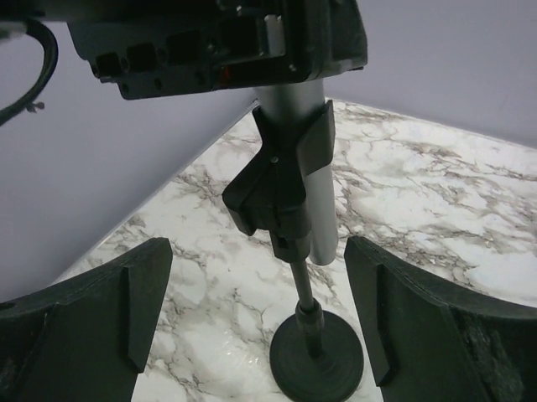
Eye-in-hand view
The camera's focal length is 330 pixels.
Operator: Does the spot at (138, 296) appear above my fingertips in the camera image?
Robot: No.
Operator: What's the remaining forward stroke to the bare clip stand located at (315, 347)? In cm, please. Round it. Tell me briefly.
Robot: Looks like 3 cm.
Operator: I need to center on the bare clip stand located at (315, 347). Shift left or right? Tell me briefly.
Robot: Right, that's it.
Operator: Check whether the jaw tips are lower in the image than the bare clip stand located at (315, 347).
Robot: No.
